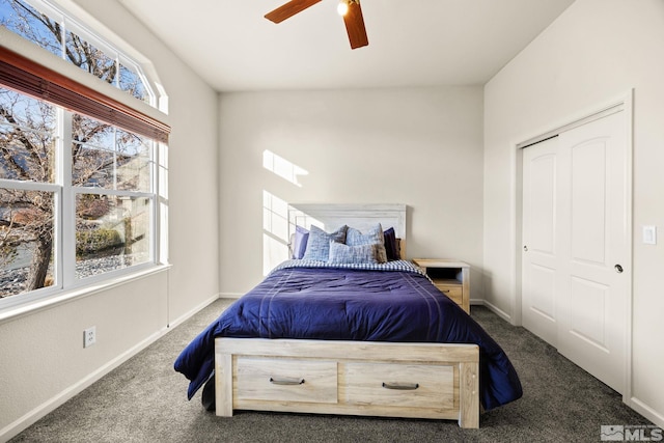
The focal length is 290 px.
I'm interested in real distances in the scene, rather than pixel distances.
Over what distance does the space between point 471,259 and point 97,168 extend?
160 inches

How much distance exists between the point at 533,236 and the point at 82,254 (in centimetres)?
392

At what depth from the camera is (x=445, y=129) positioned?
3832 millimetres

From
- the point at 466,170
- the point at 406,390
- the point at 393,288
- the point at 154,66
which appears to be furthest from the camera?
the point at 466,170

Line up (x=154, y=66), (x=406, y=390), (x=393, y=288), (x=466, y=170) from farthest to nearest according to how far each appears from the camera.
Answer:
(x=466, y=170), (x=154, y=66), (x=393, y=288), (x=406, y=390)

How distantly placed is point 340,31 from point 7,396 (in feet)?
11.2

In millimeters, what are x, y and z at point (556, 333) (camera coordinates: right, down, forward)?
(1978, 987, 2582)

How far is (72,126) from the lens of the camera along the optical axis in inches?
78.4

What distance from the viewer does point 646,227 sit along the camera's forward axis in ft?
5.74

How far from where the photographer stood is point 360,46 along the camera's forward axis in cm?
214

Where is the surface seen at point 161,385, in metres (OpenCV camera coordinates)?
(-1.19, 1.15, 2.05)

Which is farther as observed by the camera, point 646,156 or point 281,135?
point 281,135

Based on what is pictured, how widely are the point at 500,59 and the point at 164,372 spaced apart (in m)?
4.33

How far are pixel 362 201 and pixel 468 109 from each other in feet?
5.95

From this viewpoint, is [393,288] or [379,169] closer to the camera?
[393,288]

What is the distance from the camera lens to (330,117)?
154 inches

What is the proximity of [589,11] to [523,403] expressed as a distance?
279cm

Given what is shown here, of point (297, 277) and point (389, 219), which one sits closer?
point (297, 277)

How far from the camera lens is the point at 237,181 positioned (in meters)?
4.04

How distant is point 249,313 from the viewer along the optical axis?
174 cm

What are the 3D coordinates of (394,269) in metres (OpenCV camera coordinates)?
(0.59, 0.45, 2.74)

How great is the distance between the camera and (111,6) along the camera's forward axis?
7.37ft

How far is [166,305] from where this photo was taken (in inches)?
114
